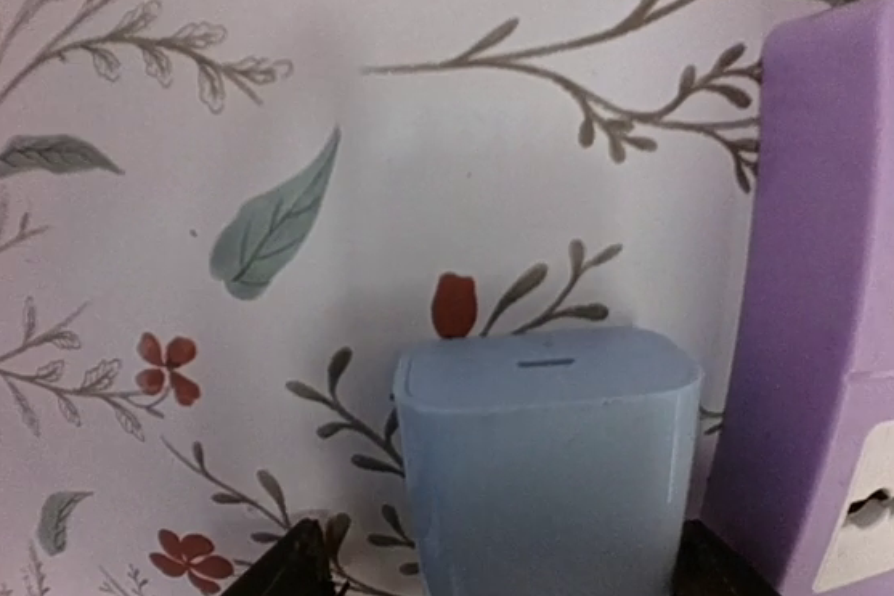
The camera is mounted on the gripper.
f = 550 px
To tow the purple power strip toward the nearer side edge of the picture, do you pull it right? Answer: Yes.
Using top-left origin pixel coordinates, which of the light-blue plug block at <544, 476> or the purple power strip has the minimum vertical coordinate? Answer: The purple power strip.
In a swap of the purple power strip and the light-blue plug block at <544, 476>, is the purple power strip's trip across the image toward the right or left? Answer: Left.
